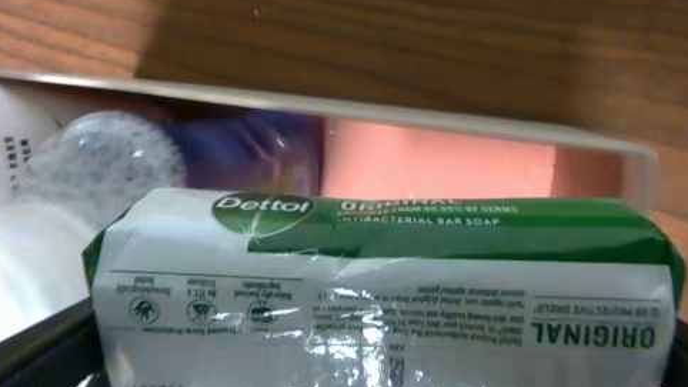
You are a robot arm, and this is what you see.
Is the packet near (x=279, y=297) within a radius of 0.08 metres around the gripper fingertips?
Yes.
